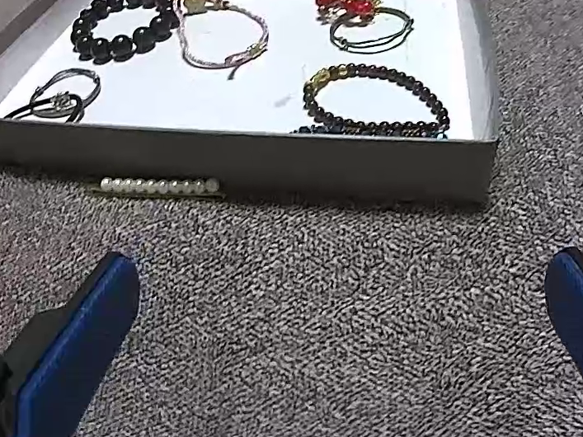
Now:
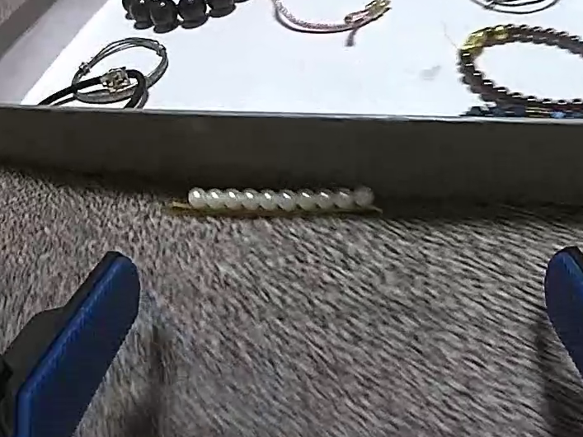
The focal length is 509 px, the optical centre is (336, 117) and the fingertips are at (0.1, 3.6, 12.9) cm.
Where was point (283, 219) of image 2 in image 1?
[161, 199]
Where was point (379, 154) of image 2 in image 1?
[230, 158]
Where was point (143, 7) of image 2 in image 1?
[85, 44]
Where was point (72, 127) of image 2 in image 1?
[28, 135]
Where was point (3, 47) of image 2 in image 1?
out of view
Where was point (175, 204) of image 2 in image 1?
[93, 189]
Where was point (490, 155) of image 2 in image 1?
[306, 160]
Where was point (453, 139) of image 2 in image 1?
[280, 149]
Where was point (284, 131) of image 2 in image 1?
[170, 141]
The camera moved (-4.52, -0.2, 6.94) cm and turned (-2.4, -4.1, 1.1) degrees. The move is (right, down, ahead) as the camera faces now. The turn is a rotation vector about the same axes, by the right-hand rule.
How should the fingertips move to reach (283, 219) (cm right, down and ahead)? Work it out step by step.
Same point in image 1: (161, 199)
Lens distortion: too large to triangulate
Estimated depth ~ 15.0 cm
Right of the camera = (x - centre x) * depth / focal length = (283 - 336) * 15.0 / 509 = -1.6 cm
Down from the camera = (y - centre y) * depth / focal length = (219 - 117) * 15.0 / 509 = 3.0 cm
From the fingertips = (right, down, depth) - fingertips = (-1.6, 3.0, 15.0) - (0.1, 3.6, 12.9) = (-1.7, -0.6, 2.1) cm
Between the fingers? no
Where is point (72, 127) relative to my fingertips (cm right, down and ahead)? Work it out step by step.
Same point in image 1: (28, 135)
Lens distortion: too large to triangulate
Estimated depth ~ 15.0 cm
Right of the camera ~ -8.6 cm
Down from the camera ~ 0.3 cm
From the fingertips = (right, down, depth) - fingertips = (-8.6, 0.3, 15.0) - (0.1, 3.6, 12.9) = (-8.7, -3.3, 2.1) cm
Between the fingers? no
